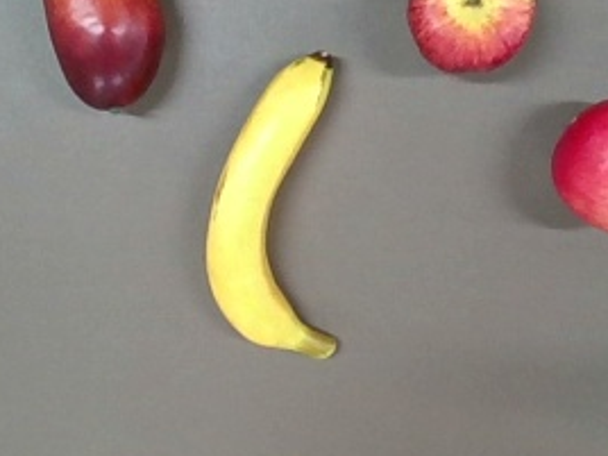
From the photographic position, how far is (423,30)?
1.623 feet

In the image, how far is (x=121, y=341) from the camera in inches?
23.70

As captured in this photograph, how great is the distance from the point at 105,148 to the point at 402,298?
8.54 inches

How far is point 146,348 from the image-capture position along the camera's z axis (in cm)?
60.1

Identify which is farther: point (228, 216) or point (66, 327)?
point (66, 327)

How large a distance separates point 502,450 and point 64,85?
377 mm

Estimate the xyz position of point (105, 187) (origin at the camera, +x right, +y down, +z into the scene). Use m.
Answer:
(-0.130, -0.026, 0.587)

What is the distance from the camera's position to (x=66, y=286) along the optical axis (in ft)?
1.968

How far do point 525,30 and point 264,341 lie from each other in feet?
0.807

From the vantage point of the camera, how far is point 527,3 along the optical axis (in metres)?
0.485

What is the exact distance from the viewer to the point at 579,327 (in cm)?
56.8

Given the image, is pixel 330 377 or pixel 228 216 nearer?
pixel 228 216

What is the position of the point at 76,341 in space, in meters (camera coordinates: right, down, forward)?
(-0.156, 0.078, 0.605)

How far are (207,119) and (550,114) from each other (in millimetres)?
217

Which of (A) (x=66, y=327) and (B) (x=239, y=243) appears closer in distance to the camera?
(B) (x=239, y=243)

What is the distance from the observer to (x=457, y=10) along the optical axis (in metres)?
0.488

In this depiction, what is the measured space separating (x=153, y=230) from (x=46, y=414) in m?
0.154

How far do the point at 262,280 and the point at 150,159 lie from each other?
0.109m

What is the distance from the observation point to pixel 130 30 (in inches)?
20.51

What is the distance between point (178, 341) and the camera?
59.8 cm

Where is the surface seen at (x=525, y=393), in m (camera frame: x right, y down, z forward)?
(0.149, 0.111, 0.578)
